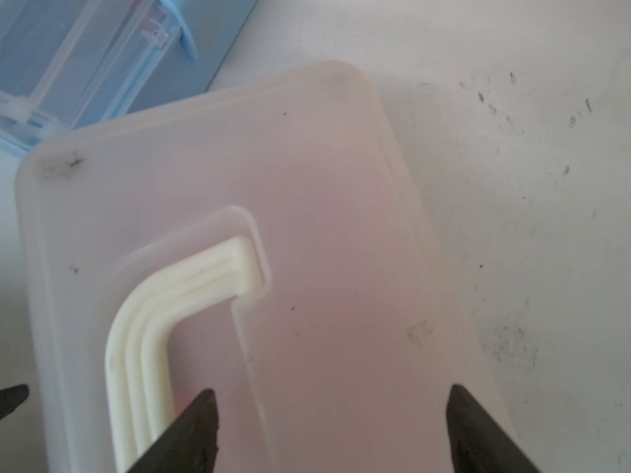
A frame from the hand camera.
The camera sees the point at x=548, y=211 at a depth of 252 millimetres.
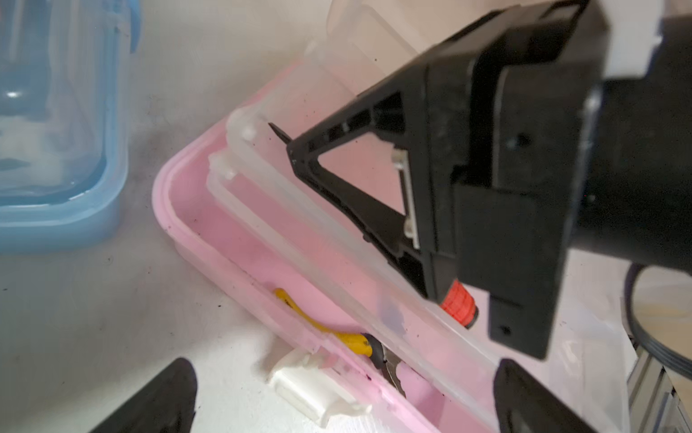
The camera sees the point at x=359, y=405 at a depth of 205 millimetres.
